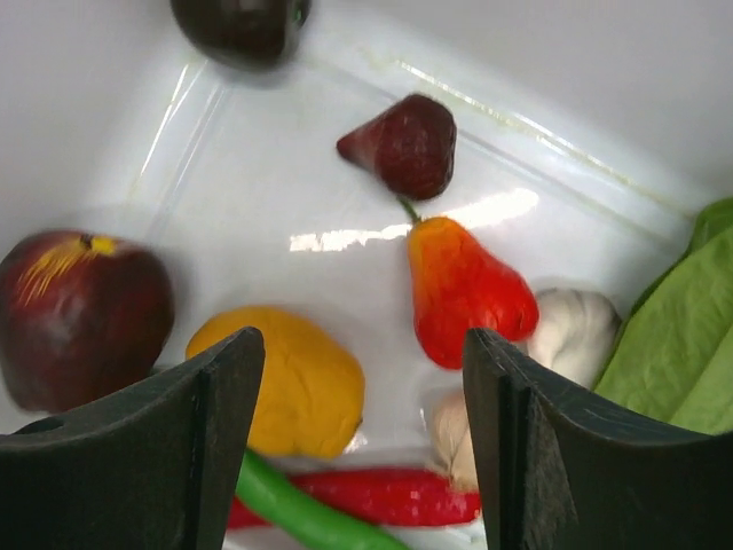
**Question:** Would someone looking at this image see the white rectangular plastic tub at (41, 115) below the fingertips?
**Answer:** No.

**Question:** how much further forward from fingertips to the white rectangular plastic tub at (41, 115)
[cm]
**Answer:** 11.0cm.

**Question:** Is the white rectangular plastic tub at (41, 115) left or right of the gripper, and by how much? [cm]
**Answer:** Left 13.9cm.

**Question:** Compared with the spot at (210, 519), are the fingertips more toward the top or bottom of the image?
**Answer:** Top.

